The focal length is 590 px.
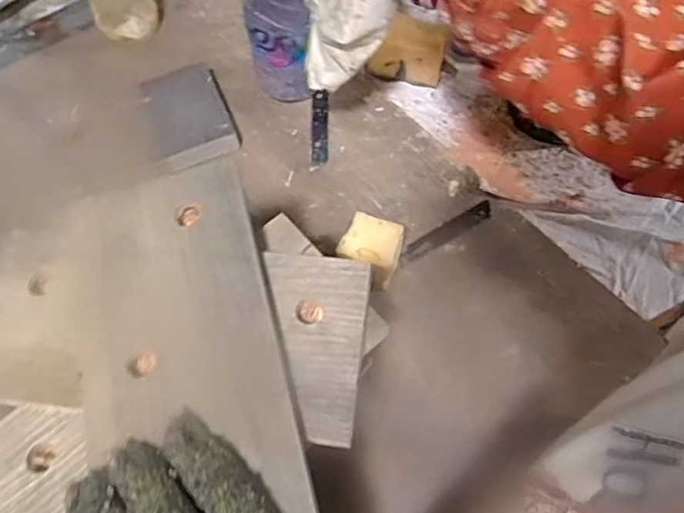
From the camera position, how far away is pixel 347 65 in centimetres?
46.8

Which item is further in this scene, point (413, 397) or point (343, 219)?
point (343, 219)

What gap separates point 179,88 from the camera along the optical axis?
0.576 m

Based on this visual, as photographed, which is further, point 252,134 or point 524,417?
point 252,134

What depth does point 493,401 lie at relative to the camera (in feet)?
1.499

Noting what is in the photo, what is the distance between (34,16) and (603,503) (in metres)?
0.673

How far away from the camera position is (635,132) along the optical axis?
302mm

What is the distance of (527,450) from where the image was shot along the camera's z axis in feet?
1.436

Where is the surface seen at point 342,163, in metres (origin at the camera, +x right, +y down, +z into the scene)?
(0.000, -0.088, 0.558)

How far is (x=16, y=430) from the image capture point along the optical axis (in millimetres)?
302

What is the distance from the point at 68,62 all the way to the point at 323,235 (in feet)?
1.145

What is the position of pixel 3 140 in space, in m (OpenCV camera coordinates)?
(-0.340, -0.117, 0.590)

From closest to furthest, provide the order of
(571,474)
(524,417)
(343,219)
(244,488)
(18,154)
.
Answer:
1. (244,488)
2. (571,474)
3. (524,417)
4. (343,219)
5. (18,154)

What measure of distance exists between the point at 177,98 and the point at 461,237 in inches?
11.96

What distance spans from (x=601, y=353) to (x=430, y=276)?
14.8cm

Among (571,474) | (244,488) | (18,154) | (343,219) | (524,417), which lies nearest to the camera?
(244,488)

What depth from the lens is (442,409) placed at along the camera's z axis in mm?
456

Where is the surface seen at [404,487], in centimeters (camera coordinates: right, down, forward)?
(4.7, 17.2, 43.5)

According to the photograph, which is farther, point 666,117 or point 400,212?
point 400,212

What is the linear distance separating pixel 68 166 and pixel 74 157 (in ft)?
0.037

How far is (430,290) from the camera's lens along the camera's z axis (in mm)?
502

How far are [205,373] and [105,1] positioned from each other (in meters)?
0.469

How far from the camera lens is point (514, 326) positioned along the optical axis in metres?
0.483
